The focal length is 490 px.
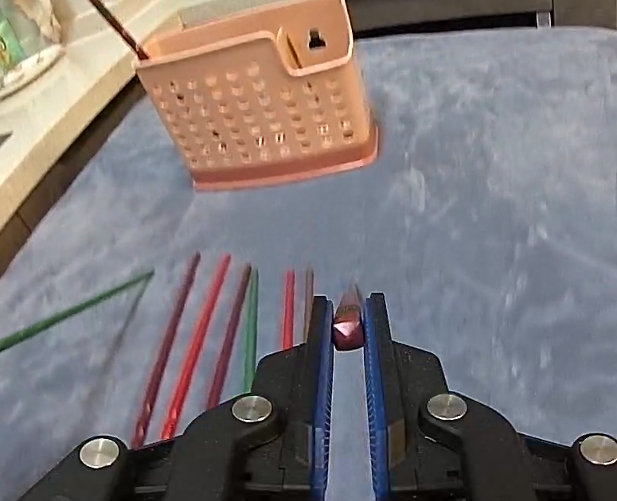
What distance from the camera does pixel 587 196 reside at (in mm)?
330

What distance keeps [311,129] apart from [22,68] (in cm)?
87.9

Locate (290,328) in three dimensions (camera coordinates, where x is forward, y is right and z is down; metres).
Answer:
(0.337, -0.013, 0.053)

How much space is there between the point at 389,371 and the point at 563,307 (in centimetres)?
24.4

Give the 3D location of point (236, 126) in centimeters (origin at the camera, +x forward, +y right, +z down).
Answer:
(41.4, -6.3, -10.6)

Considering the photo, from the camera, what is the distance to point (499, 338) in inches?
11.20

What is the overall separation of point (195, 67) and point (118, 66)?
16.87 inches

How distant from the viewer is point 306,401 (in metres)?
0.082

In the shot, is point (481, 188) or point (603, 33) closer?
point (481, 188)

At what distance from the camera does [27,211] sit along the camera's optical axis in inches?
22.93

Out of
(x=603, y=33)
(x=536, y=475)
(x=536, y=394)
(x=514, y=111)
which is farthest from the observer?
(x=603, y=33)

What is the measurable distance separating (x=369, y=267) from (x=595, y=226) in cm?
16.9

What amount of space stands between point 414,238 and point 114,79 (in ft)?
1.911

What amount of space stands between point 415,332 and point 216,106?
0.809ft

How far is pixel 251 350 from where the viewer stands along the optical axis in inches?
13.09

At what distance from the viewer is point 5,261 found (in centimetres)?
54.5

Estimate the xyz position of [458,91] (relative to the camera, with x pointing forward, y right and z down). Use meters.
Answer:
(0.471, 0.154, -0.162)

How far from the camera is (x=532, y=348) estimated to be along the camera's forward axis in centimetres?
27.2

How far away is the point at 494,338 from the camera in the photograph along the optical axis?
28.6 centimetres

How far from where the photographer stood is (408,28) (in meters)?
0.777

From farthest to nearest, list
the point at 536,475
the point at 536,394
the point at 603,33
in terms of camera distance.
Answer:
the point at 603,33
the point at 536,394
the point at 536,475

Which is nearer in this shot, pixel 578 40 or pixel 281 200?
pixel 281 200

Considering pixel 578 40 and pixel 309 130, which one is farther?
pixel 578 40
